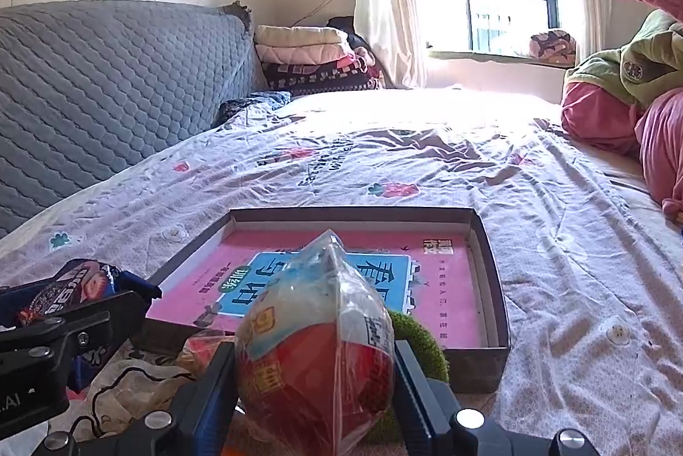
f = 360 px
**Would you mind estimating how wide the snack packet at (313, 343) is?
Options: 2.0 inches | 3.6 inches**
2.0 inches

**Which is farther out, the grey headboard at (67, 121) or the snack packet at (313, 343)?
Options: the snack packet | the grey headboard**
the grey headboard

